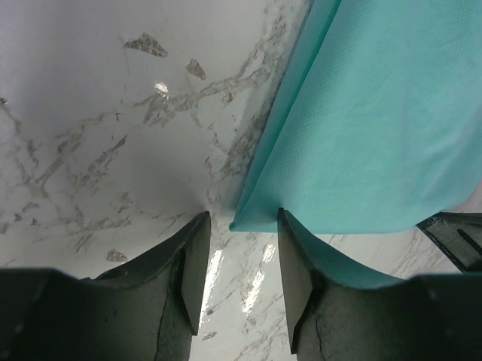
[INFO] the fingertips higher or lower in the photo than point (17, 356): Higher.
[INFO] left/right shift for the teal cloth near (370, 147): 7.5 cm to the right.
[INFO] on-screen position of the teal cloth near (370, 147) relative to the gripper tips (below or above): Above.
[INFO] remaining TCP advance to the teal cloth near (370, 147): 4.4 cm.
